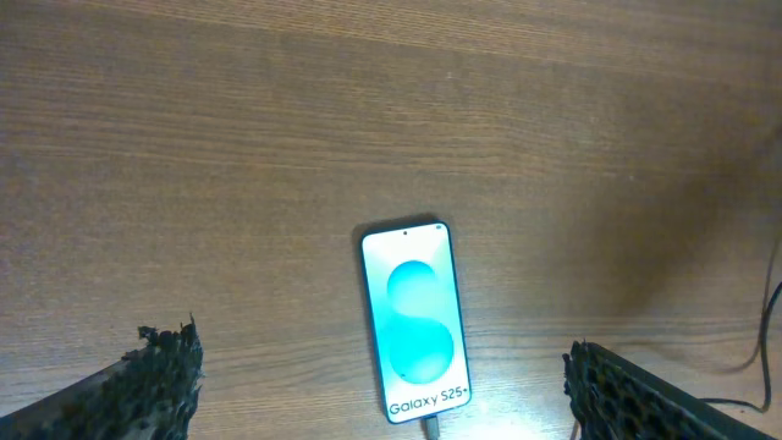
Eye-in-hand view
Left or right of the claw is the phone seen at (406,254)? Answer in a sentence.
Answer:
Relative to my fingers, the phone seen at (406,254) is on my right.
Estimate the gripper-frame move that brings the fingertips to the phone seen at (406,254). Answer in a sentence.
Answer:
Using the gripper's own axes, the move from the fingertips to the phone seen at (406,254) is 1.2 cm right, 9.3 cm down and 20.4 cm forward.
